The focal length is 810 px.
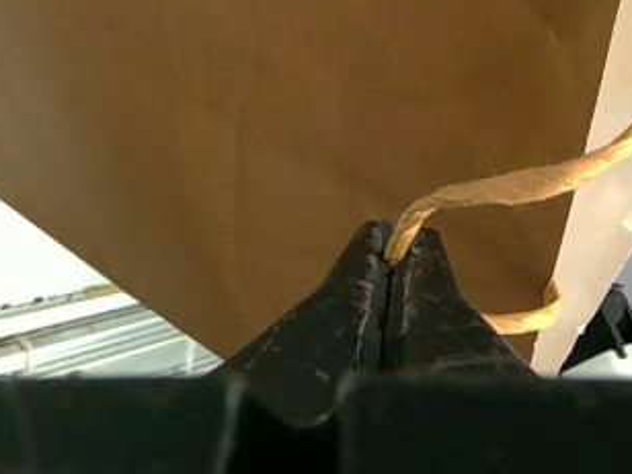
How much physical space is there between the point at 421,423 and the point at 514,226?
0.12 m

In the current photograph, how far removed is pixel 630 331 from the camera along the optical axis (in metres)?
0.63

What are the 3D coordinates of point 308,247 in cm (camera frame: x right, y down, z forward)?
(-0.1, 0.2, 18.7)

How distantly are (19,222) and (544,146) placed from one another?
320 mm

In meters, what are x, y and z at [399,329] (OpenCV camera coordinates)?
(0.010, 0.011, 0.097)

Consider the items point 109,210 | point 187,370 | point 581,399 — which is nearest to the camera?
point 581,399

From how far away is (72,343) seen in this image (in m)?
0.46

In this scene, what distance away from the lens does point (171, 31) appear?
181 millimetres

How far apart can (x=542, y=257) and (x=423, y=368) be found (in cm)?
7.5

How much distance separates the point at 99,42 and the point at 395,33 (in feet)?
0.29

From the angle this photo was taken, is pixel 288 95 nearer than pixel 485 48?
No

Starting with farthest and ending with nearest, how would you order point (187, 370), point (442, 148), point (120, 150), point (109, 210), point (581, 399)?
point (187, 370)
point (109, 210)
point (120, 150)
point (442, 148)
point (581, 399)

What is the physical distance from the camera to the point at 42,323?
44.2cm

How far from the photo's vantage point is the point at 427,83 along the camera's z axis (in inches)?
5.65

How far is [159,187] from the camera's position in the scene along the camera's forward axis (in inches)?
8.53

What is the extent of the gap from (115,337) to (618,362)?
36.9cm

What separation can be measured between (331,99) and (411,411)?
130 mm

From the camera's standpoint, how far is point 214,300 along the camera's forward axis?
0.743 feet

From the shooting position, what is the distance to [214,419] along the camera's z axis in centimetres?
4.0

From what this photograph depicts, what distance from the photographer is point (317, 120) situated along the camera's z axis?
6.51 inches

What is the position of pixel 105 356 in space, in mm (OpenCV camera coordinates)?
(-115, 65, 477)

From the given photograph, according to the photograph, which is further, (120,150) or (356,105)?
(120,150)

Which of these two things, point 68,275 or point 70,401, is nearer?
point 70,401
